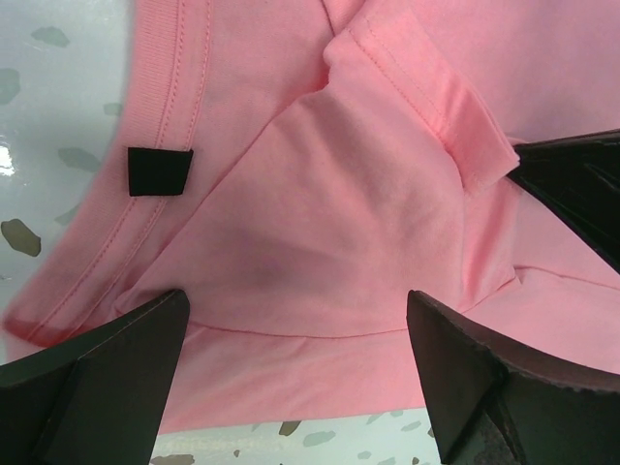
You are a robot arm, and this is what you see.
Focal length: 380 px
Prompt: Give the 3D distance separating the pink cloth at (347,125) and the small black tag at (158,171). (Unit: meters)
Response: 0.070 meters

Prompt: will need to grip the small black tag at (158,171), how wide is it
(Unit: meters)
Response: 0.019 meters

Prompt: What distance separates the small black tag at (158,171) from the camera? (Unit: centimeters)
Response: 12.6 centimeters

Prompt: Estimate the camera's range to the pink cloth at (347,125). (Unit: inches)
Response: 5.6 inches

